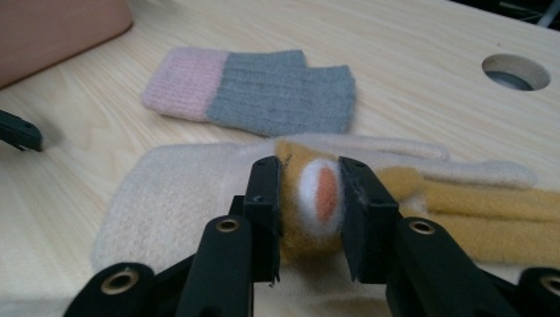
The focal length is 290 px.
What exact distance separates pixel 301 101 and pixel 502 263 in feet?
0.492

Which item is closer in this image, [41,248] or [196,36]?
[41,248]

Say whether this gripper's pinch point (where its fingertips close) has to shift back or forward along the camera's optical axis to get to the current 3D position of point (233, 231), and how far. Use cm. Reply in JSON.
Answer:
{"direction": "back", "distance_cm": 4.5}

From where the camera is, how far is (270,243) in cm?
7.6

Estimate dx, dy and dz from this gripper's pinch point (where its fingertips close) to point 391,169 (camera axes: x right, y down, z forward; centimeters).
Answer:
(4.9, -0.1, 3.5)

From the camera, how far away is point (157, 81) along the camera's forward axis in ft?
0.710

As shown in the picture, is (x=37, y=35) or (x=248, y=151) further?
(x=37, y=35)

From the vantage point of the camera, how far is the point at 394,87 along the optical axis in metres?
0.233

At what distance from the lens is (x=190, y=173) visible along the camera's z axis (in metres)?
0.163

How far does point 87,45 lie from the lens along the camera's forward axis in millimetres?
282

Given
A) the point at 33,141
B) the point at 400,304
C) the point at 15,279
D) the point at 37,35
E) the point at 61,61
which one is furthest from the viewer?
the point at 61,61

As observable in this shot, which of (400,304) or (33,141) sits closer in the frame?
(400,304)

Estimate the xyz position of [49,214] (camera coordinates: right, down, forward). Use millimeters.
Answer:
(-147, 36, 182)

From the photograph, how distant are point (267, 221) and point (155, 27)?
1.027 ft

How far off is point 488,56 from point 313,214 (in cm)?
25.7

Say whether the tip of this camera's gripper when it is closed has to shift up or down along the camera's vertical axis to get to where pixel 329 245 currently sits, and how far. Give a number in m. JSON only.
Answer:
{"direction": "down", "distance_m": 0.024}

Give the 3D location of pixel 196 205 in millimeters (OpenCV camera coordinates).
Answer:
(-42, 23, 143)

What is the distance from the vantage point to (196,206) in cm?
14.2

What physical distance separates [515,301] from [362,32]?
0.274 m

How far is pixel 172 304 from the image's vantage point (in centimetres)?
6.2

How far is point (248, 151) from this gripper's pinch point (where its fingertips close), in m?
0.062

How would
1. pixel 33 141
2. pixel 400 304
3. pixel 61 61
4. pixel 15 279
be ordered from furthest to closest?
pixel 61 61 → pixel 33 141 → pixel 15 279 → pixel 400 304

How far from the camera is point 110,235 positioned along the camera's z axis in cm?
13.6

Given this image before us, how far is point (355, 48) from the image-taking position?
0.875ft

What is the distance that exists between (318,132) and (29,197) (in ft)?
0.652

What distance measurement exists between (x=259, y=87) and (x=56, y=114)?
0.172m

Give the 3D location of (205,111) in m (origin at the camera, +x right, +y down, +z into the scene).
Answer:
(-0.054, -0.034, 0.209)
